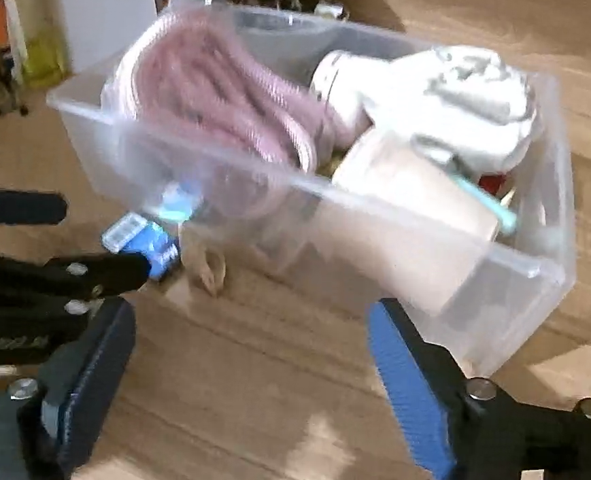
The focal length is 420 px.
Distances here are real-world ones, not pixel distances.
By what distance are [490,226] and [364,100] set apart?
3.90 inches

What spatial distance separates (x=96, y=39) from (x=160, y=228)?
23.5cm

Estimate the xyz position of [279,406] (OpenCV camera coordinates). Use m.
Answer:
(-0.005, 0.070, 0.166)

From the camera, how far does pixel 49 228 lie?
0.226m

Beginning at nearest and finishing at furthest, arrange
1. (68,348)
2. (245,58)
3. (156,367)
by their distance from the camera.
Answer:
1. (68,348)
2. (156,367)
3. (245,58)

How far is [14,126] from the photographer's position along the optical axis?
30.2 cm

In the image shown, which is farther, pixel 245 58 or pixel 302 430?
pixel 245 58

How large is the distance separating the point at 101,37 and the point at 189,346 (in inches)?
11.89

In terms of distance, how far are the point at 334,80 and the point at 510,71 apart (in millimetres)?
98

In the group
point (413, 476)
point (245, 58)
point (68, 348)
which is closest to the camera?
point (68, 348)

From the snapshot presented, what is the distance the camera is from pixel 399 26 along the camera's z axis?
13.67 inches

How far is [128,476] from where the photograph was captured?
14.0 cm

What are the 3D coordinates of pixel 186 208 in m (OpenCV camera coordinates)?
(-0.054, -0.015, 0.201)

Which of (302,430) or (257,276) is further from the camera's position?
(257,276)

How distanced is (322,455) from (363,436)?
0.018 m

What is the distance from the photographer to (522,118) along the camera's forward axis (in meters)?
0.176

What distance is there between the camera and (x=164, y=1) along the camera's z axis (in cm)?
29.2

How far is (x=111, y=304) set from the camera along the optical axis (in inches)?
3.96

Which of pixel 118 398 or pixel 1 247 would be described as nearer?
pixel 118 398

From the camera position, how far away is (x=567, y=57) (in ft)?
0.978

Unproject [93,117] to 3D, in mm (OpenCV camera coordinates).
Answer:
(-96, -58, 178)

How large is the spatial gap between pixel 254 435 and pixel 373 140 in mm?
128

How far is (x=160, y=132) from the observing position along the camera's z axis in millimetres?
165
